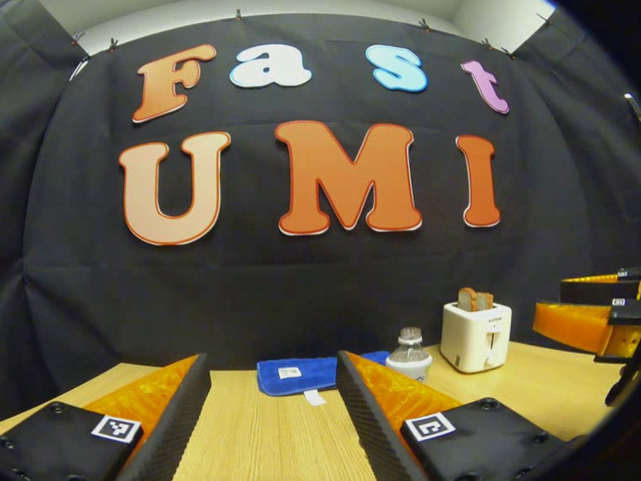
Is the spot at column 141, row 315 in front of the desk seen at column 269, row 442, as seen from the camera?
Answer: No.
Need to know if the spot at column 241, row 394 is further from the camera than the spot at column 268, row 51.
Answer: No.
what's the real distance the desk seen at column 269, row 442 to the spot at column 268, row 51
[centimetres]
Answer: 104.6 cm.
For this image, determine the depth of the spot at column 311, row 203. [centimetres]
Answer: 61.7 cm.
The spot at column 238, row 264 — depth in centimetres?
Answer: 59.7 cm.
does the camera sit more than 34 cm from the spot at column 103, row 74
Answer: Yes.
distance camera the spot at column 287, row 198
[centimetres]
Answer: 61.4 cm.
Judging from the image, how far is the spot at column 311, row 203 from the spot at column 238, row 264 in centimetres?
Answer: 23.2 cm.
